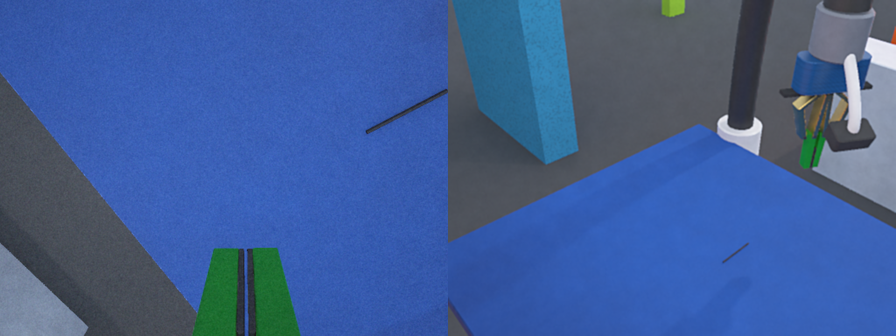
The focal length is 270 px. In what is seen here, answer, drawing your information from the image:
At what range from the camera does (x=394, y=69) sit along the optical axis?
0.179 meters

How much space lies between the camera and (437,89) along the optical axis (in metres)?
0.182

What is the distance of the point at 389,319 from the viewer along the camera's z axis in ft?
0.827

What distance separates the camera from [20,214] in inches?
43.06

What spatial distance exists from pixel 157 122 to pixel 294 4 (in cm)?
11.8

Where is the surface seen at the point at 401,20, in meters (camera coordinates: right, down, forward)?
(0.112, -0.093, 0.170)

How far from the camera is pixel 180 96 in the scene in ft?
0.633

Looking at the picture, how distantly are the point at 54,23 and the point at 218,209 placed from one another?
16.4cm

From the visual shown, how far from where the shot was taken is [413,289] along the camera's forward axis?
0.239 m

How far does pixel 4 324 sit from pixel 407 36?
138.8cm

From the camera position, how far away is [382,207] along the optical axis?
0.213 m

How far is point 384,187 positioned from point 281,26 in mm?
142

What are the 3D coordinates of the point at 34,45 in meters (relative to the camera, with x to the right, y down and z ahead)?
(-0.121, -0.078, 0.188)

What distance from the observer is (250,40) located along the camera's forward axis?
179 mm

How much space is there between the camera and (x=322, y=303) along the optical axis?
0.816 feet

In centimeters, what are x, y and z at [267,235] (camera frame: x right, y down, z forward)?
(3.6, 5.7, 22.7)

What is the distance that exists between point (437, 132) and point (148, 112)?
20.9 centimetres
